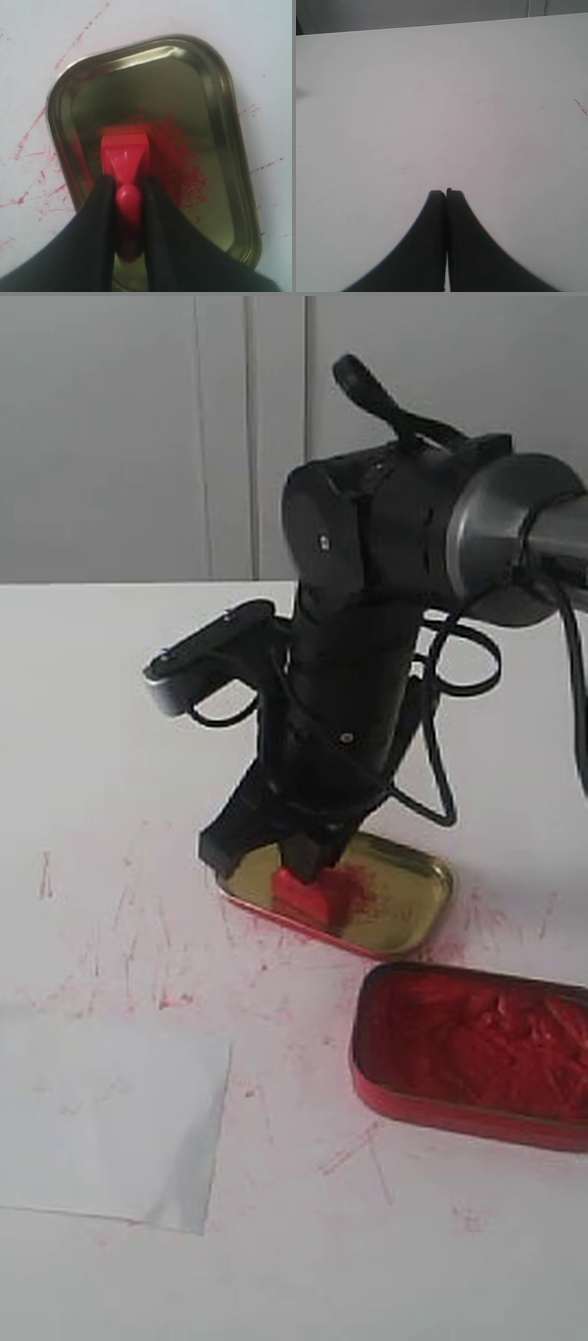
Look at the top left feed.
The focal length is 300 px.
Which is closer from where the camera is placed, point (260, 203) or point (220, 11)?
point (220, 11)

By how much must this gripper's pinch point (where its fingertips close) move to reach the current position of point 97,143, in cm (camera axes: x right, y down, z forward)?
(-1.7, -2.9, 1.8)

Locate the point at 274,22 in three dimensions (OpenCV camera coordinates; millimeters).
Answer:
(57, -56, 137)

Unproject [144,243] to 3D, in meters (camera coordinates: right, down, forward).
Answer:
(-0.001, 0.034, 0.108)

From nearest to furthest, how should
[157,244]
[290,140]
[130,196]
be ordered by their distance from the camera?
[157,244]
[130,196]
[290,140]

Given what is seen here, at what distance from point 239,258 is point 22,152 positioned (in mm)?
122

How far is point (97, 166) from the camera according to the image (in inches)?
5.57

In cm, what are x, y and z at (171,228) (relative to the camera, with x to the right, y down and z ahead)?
(0.7, 2.2, 8.2)

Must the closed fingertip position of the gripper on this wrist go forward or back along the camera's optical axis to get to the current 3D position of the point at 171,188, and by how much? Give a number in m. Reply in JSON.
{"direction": "forward", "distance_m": 0.028}

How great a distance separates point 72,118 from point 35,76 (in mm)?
25

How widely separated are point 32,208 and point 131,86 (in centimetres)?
7.7

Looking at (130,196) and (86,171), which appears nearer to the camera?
(130,196)

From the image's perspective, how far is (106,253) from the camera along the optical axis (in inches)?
3.29

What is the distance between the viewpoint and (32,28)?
0.413 feet

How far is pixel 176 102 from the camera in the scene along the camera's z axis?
139 mm

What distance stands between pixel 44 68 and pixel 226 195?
10.6cm

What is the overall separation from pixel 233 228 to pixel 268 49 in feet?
0.29

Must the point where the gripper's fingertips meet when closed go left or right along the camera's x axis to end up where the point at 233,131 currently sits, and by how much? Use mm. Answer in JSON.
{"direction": "right", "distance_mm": 46}

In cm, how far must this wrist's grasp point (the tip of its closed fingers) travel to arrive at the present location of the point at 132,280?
5.6

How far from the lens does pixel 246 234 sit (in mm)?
159

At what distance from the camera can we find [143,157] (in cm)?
11.7

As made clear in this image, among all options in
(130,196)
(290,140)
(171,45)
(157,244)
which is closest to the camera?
(157,244)

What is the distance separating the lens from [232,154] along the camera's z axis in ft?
0.48

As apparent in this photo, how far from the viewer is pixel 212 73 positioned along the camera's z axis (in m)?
0.13

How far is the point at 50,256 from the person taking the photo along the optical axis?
0.224 feet
